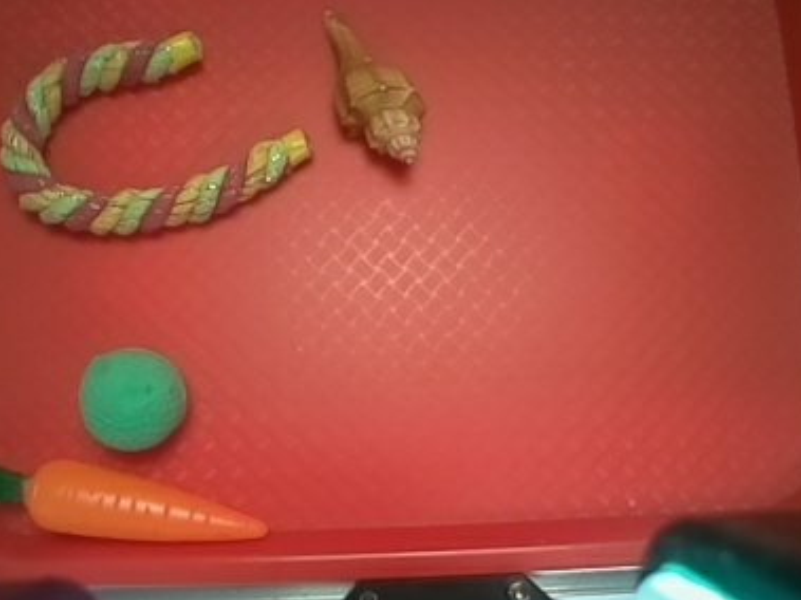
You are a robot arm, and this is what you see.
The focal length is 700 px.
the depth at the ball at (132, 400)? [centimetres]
24.6 centimetres, roughly.
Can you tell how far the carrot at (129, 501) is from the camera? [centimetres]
Depth: 25.9 centimetres.
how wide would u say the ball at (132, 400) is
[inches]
Around 1.5 inches, I'd say.
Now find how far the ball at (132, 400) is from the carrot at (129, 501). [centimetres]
roughly 4.1 centimetres
